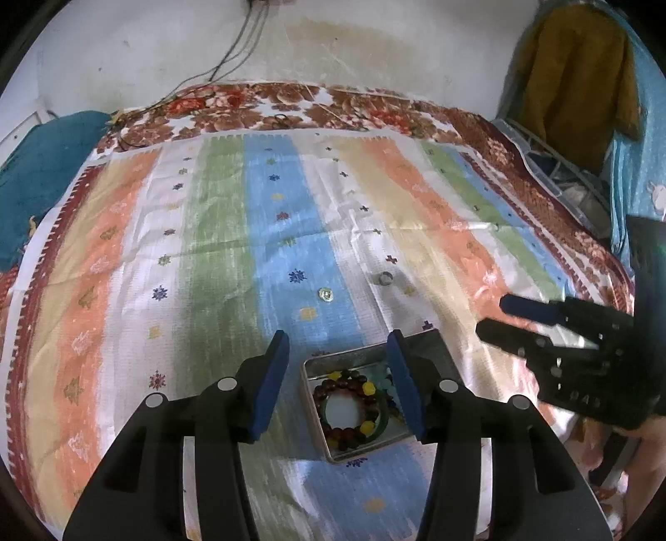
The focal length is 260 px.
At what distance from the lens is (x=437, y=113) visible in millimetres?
842

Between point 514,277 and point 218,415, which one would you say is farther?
point 514,277

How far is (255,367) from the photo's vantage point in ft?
0.298

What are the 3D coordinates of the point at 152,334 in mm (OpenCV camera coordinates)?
(-215, 70, 234)

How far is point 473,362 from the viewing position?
11.13 inches

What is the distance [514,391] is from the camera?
263 mm

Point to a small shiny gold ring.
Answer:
[325,294]

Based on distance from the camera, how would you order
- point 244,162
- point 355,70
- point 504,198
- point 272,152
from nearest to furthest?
point 244,162, point 272,152, point 504,198, point 355,70

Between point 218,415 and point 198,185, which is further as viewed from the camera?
point 198,185

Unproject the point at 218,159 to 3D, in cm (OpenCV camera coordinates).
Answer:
(-25.3, -24.6, 46.4)

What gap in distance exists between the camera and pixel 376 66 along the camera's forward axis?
0.720m

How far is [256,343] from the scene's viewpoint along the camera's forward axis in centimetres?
26.3

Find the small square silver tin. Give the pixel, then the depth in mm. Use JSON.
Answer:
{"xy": [313, 416], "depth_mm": 177}

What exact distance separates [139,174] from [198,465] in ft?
1.963

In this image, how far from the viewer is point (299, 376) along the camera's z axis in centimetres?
25.0

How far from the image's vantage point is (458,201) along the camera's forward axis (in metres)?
0.545

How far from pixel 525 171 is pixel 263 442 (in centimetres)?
127.4

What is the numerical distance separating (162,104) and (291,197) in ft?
2.241

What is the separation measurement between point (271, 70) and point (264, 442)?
982 mm

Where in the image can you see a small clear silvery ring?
(385,278)

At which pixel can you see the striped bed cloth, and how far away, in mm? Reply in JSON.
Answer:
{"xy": [208, 249], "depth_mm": 330}
